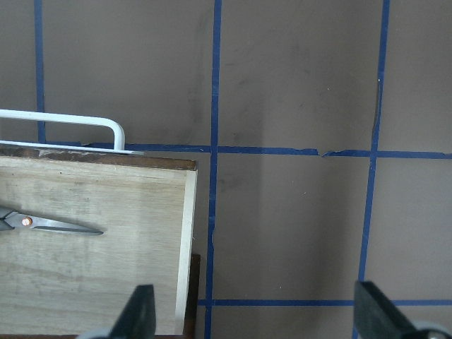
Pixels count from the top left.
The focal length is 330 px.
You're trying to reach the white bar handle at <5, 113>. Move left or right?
left
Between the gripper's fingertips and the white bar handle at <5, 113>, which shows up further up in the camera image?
the white bar handle at <5, 113>
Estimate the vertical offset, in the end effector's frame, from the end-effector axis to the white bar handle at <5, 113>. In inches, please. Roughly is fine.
4 up
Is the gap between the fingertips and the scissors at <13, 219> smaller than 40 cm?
yes
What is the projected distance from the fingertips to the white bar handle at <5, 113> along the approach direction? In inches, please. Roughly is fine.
6
